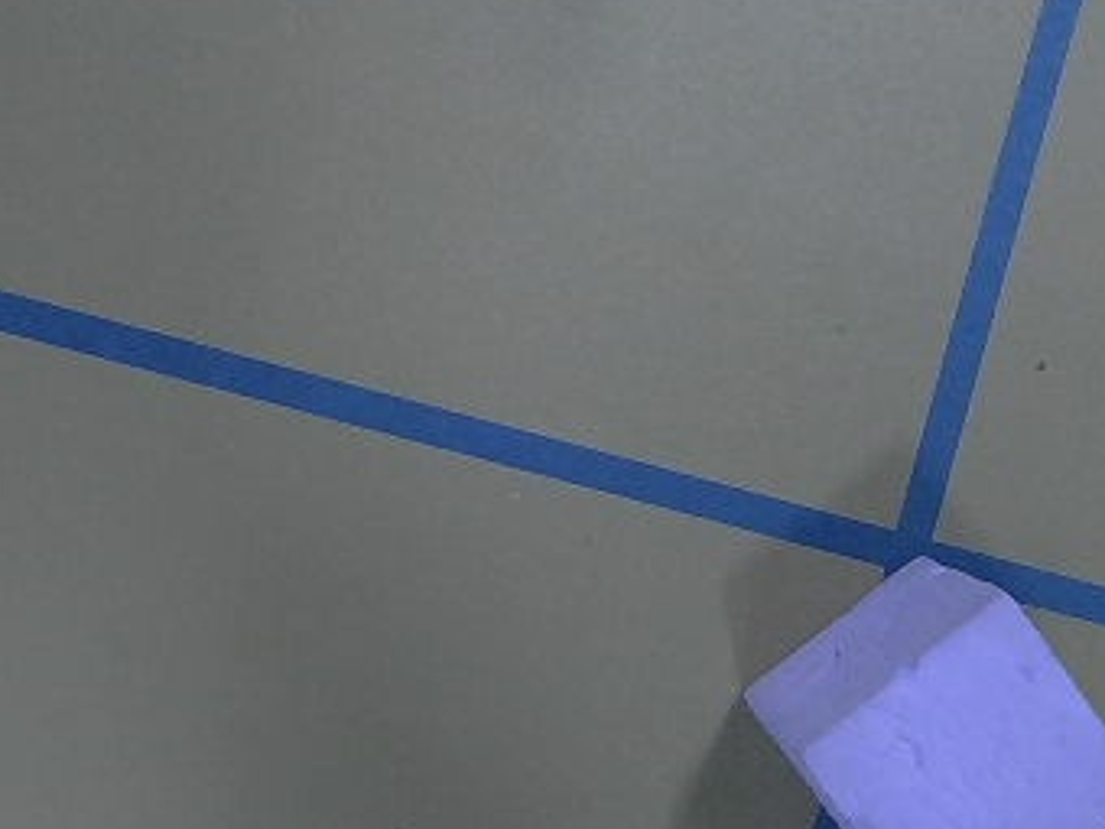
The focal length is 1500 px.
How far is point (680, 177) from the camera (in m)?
0.386
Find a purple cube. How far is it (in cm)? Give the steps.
Position in the image: (931, 713)
Edge pixels: (840, 825), (1058, 661)
Apparent size = sqrt((1058 - 840)^2 + (825 - 661)^2) = 273 px
True size ≈ 6.1 cm
Distance from the camera = focal length * true size / apparent size = 1500 * 6.1 / 273 = 33.5 cm
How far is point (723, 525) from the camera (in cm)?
38.9
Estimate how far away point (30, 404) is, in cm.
37.6
